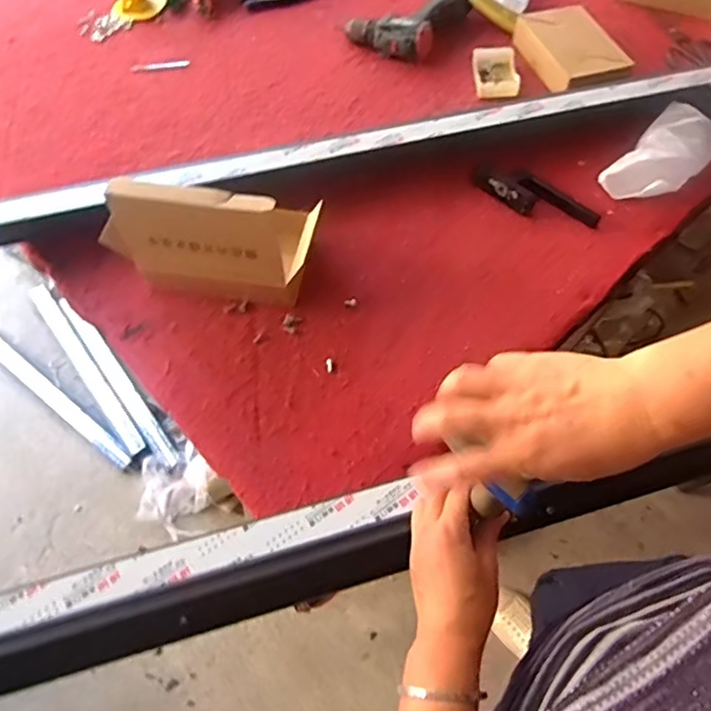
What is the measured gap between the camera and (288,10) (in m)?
1.06

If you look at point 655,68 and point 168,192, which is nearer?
point 168,192

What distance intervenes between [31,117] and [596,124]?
33.91 inches

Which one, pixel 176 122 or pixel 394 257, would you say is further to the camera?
pixel 176 122

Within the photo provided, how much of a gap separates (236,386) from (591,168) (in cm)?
59.4

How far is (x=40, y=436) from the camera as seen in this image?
154.1cm

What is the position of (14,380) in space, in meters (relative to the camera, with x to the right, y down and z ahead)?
(-0.910, 0.065, 1.621)

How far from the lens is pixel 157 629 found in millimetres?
544

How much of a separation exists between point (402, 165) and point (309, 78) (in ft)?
1.02

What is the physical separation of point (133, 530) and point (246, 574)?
102.6 centimetres

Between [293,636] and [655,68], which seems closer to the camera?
[655,68]

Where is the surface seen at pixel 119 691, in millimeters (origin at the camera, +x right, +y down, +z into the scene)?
(-477, 684, 1228)

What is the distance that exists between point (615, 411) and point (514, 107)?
2.008 feet

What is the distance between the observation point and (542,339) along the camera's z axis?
2.366 ft

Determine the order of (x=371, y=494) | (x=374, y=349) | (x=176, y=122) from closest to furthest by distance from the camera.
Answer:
(x=371, y=494) → (x=374, y=349) → (x=176, y=122)

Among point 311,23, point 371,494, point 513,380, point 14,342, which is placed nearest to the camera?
point 513,380

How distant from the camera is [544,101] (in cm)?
80.9

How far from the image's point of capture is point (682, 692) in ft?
0.76

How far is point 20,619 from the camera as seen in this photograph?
1.649 ft

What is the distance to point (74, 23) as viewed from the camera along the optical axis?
105.6 cm

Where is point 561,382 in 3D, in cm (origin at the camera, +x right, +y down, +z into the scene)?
(12.9, 1.7, 35.8)

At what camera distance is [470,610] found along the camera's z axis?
43.5cm

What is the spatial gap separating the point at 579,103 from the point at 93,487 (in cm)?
132.3
